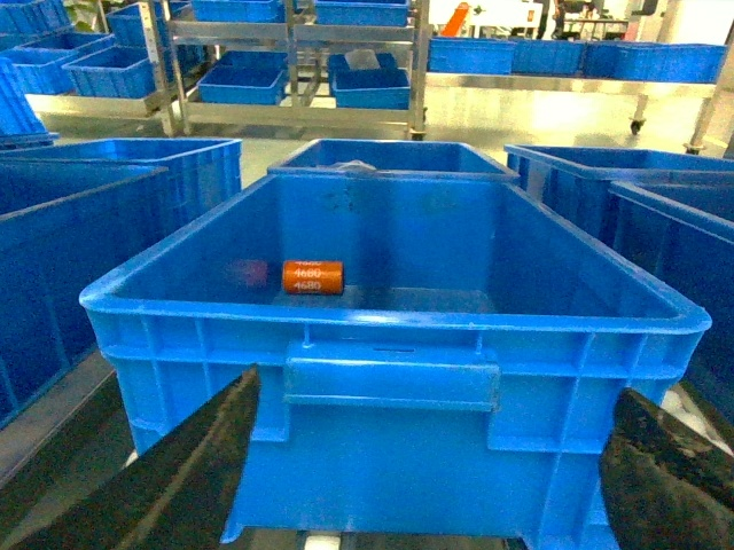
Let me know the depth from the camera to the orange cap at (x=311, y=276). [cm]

61.0 centimeters

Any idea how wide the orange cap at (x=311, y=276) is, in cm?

4.3 centimeters

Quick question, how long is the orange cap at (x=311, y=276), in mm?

80 millimeters

